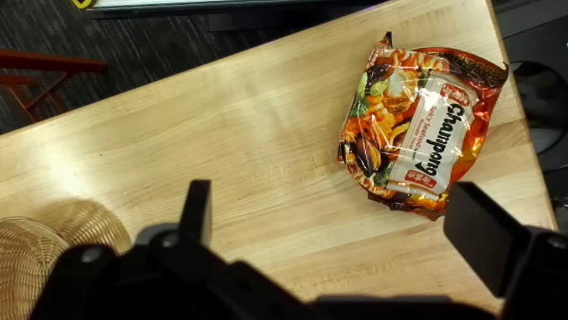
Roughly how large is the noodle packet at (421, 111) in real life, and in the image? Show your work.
True size ≈ 16.1 cm
Opposite edges: (386, 204), (445, 48)
Apparent size = √((445 - 386)² + (204 - 48)²) = 167 px
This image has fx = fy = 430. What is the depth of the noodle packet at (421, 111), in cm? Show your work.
Depth = focal length × true size / apparent size = 430 × 16.1 / 167 = 41.5 cm
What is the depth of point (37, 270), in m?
0.52
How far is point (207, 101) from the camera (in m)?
0.48
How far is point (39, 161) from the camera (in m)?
0.52
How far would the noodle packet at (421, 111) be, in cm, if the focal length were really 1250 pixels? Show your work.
Depth = focal length × true size / apparent size = 1250 × 16.1 / 167 = 120.5 cm
